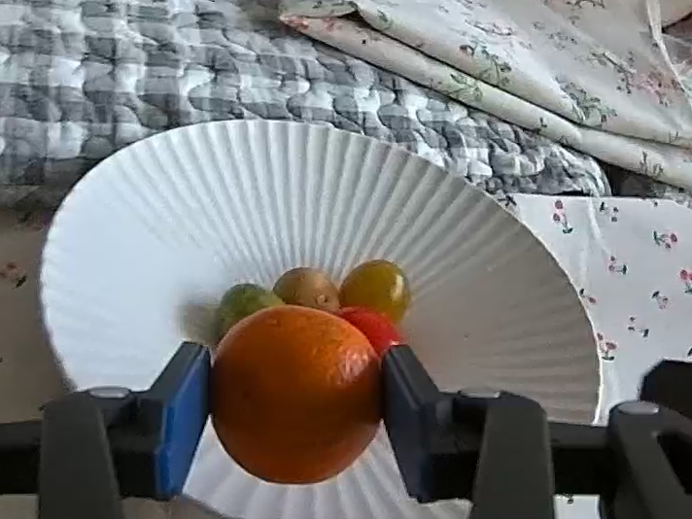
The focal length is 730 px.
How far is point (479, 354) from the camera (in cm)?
28.5
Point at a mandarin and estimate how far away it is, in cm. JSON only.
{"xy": [293, 380], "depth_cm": 13.6}
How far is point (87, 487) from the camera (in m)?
0.075
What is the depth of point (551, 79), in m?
0.456
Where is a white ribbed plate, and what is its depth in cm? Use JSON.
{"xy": [195, 209], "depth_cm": 30.7}
